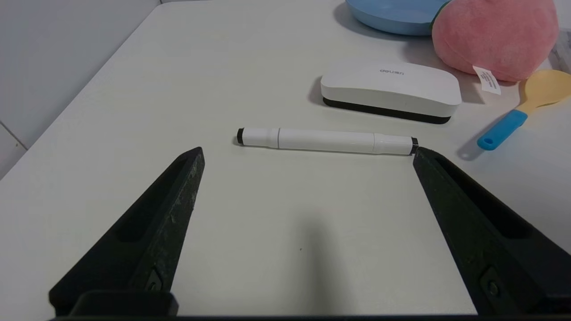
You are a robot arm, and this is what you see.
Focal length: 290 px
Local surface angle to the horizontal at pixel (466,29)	58°
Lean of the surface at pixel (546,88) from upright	75°
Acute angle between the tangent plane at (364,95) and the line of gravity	4°
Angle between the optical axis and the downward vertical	44°
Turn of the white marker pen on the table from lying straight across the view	7°
